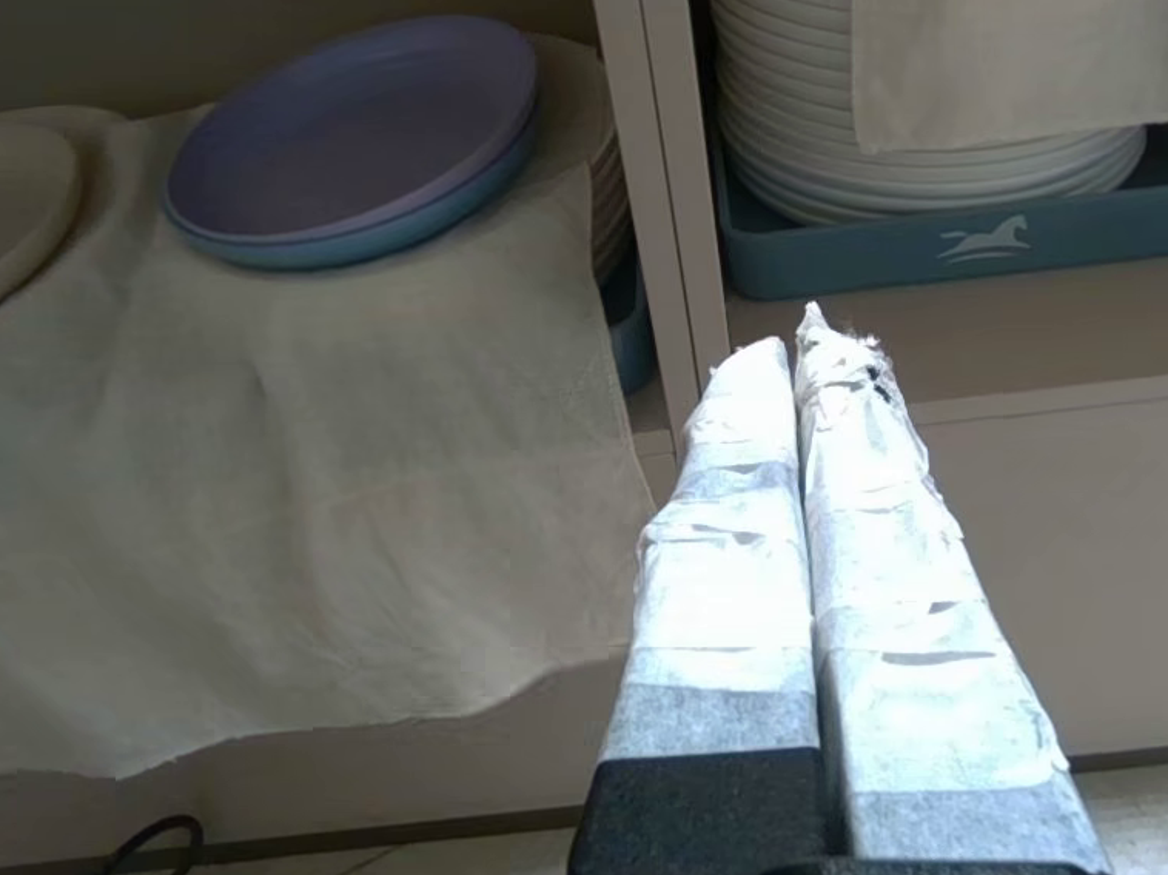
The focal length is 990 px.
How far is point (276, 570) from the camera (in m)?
0.469
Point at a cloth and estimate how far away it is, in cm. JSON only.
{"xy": [231, 502], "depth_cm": 45.6}
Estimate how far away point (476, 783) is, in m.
0.652
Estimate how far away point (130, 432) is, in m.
0.445
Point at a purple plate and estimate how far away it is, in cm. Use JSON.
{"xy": [361, 133], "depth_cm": 51.4}
